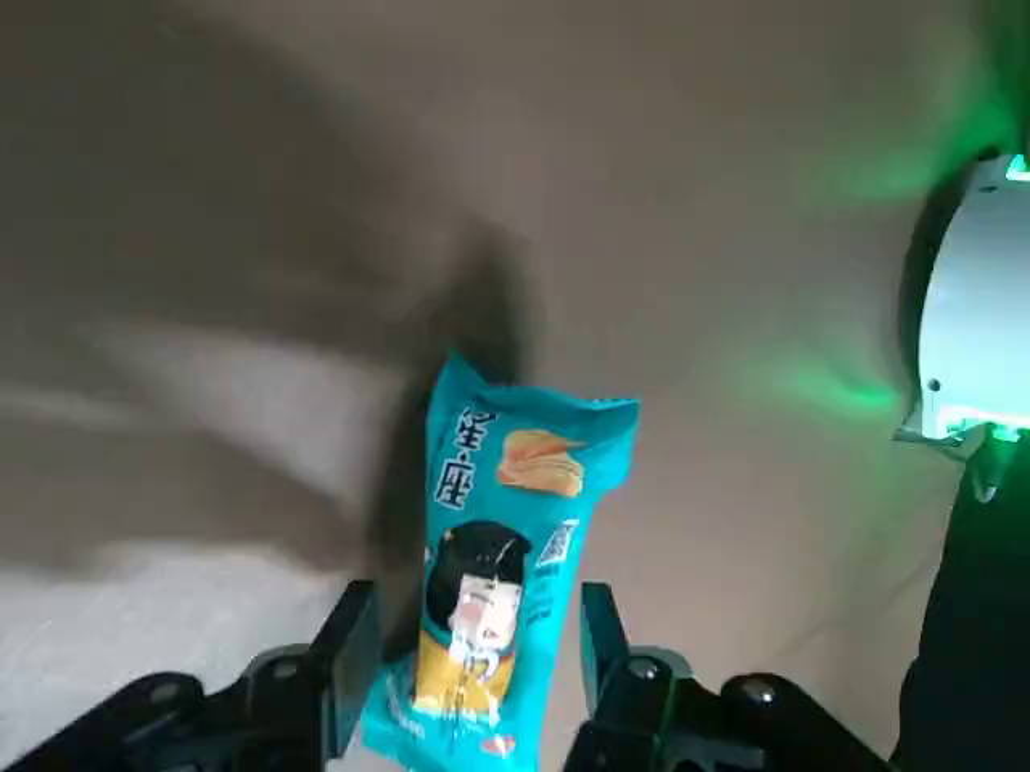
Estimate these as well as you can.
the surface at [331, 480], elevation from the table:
0.0 inches.
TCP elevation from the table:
1.4 inches.
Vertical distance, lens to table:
5.8 inches.
